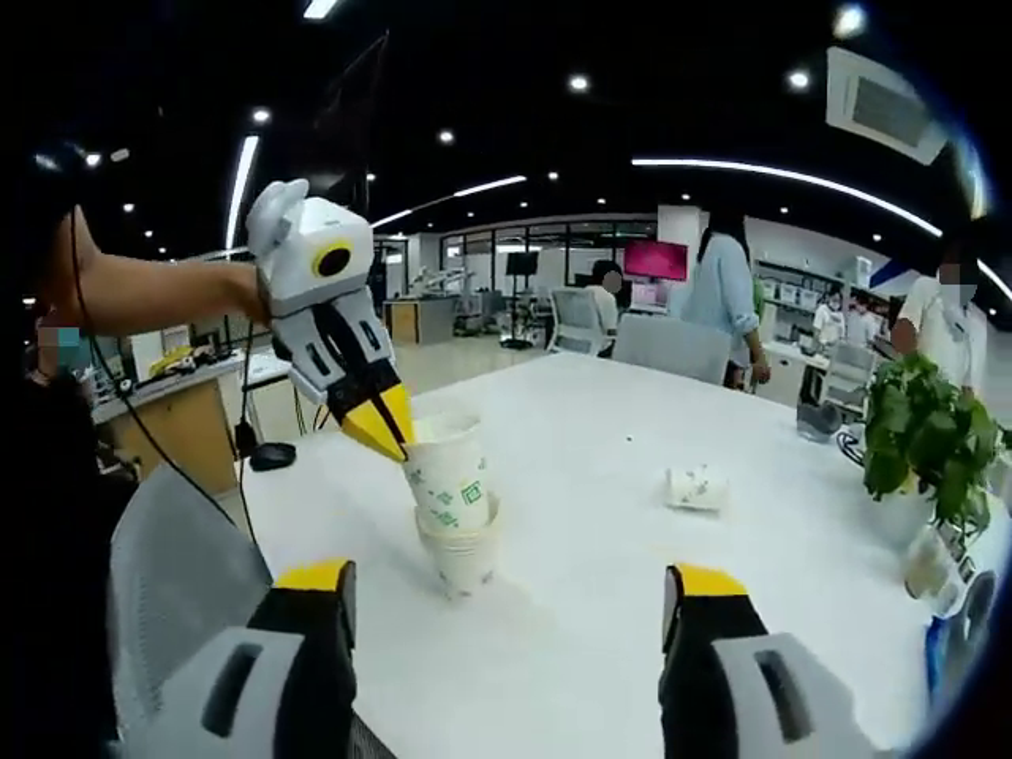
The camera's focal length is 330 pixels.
If someone who confuses left with right were asked to point at the object on the right here, which would they point at, the paper cup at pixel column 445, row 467 or the dark mouse? Format: JSON
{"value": "the dark mouse"}
Turn the photo upside down with a half-turn. Is the paper cup then to the left or right of the dark mouse? Format: JSON
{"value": "left"}
First claim: the paper cup is nearer the camera than the dark mouse. Second claim: the dark mouse is nearer the camera than the paper cup. Which is true, the second claim or the first claim? Format: JSON
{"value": "the first claim"}
If the paper cup and the dark mouse were lined up directly in front of the lens without changing how far each is from it, which would be at least partly hidden, the dark mouse or the paper cup? Format: JSON
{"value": "the dark mouse"}
